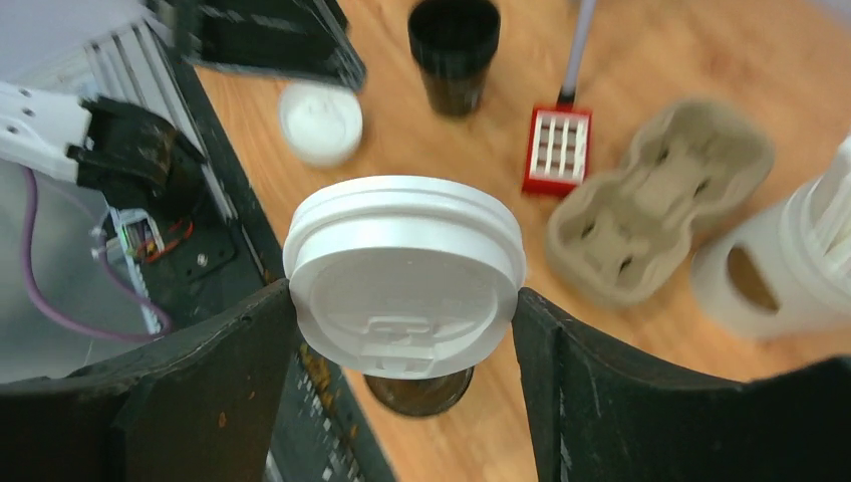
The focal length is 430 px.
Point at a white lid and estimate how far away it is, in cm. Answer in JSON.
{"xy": [405, 258], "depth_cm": 11.7}
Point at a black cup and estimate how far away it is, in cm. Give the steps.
Position in the image: (453, 25)
Edge pixels: (414, 58), (492, 58)
Apparent size = 492 - 414 = 78 px
Actual size ~ 7.5 cm
Distance = focal length * actual size / apparent size = 430 * 7.5 / 78 = 41.3 cm
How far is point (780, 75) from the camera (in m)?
0.498
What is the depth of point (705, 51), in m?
0.517
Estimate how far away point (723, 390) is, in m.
0.044
